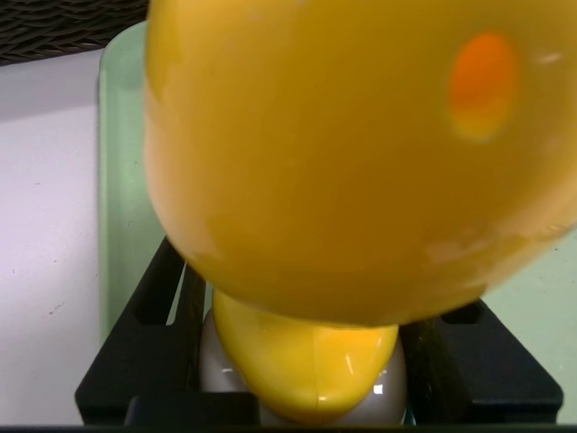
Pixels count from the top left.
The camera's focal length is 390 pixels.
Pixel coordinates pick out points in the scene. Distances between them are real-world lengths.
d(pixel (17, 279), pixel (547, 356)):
179 millimeters
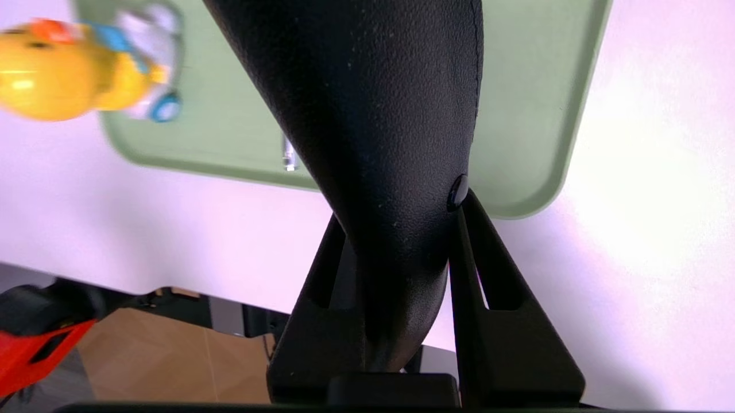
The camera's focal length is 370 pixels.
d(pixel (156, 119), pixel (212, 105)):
45 millimeters
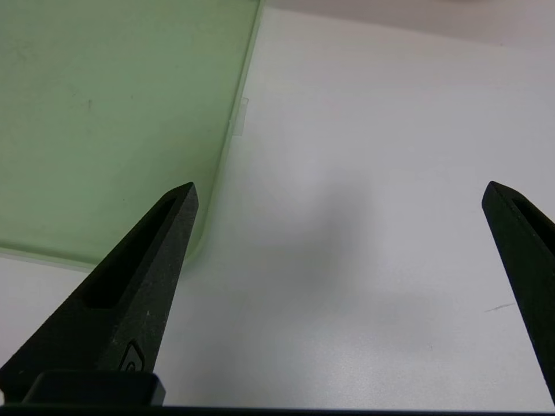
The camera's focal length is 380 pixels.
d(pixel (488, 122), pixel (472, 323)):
149 millimeters
